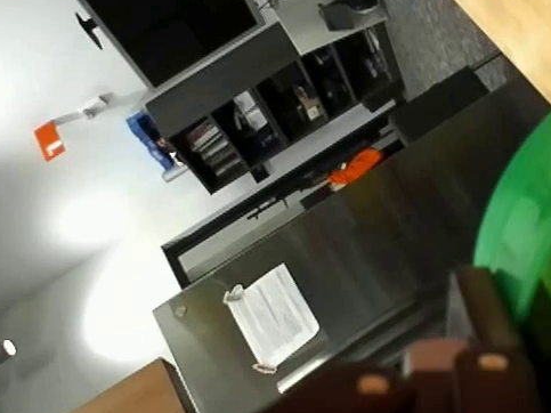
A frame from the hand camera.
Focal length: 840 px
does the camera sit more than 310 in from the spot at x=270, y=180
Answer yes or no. no
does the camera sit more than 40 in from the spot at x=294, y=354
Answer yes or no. yes
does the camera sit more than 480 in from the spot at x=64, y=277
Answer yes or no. no
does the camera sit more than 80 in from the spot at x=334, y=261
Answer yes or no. yes
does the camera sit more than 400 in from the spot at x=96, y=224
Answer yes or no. no
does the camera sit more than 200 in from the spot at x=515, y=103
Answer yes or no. no
